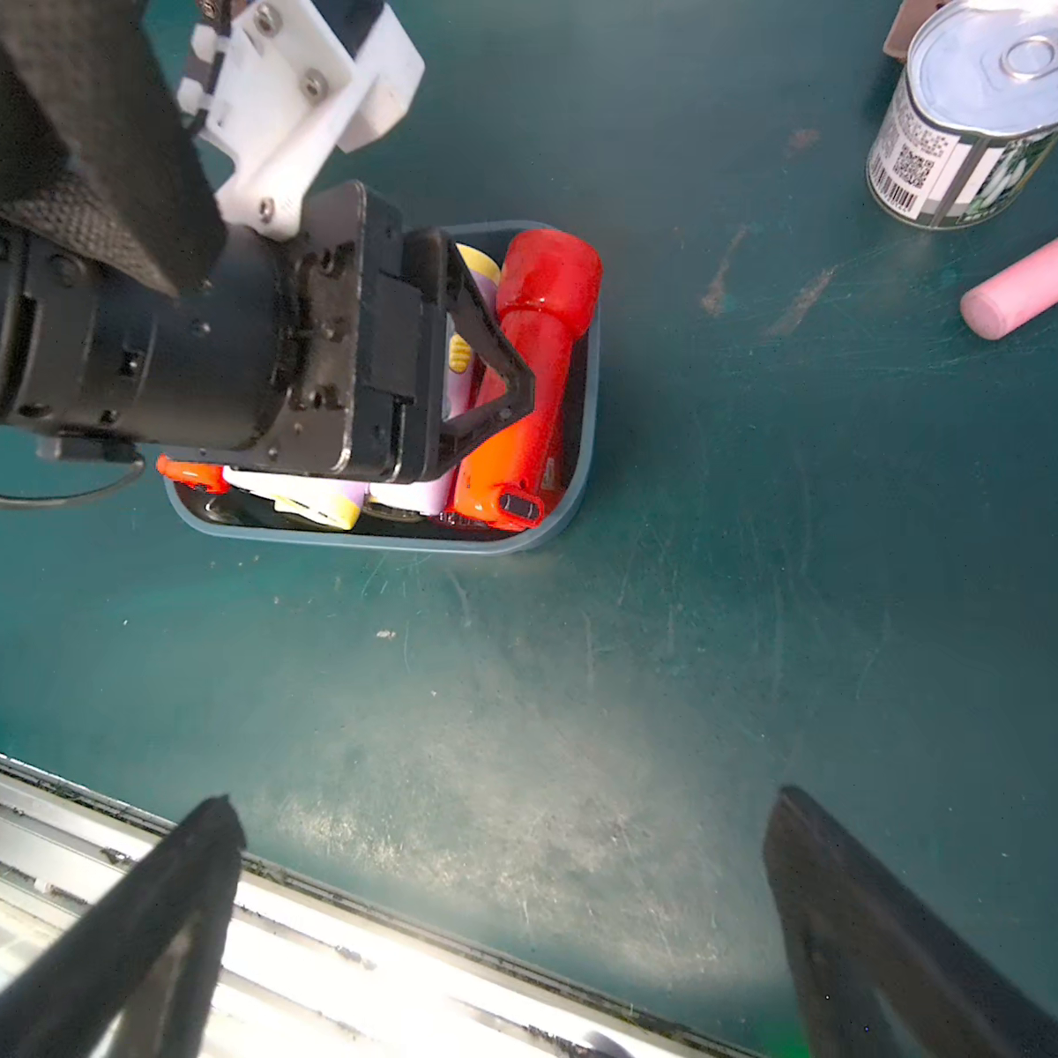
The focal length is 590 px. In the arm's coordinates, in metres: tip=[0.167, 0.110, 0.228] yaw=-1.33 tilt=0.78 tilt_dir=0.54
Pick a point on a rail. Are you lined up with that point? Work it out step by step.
Rail: pixel (370, 944)
Going straight down, the gripper lands at: (606, 737)
Gap right in the picture: about -0.126 m
Gap up in the picture: about -0.099 m
Picture right, in the arm's axes = (cos(yaw), sin(yaw)) = (cos(-1.33), sin(-1.33)) = (0.238, -0.971)
Picture up, in the arm's axes = (-sin(yaw), cos(yaw)) = (0.971, 0.238)
Move = gap right * picture right + gap up * picture up = -0.126 * (0.238, -0.971) + (-0.099) * (0.971, 0.238) = (-0.126, 0.099) m
New position = tip + move = (0.167, 0.110) + (-0.126, 0.099) = (0.041, 0.209) m
Distance to move = sqrt((-0.126)^2 + 0.099^2) = 0.160 m
Lined up (within 0.02 m)? 0.160 >= 0.02, so no
